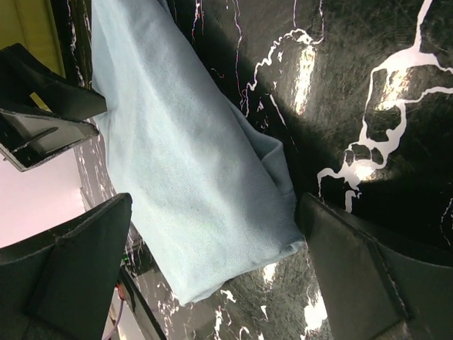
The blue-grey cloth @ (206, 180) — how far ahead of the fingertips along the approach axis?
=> Still 0.017 m.
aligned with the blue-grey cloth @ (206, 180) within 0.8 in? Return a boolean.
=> True
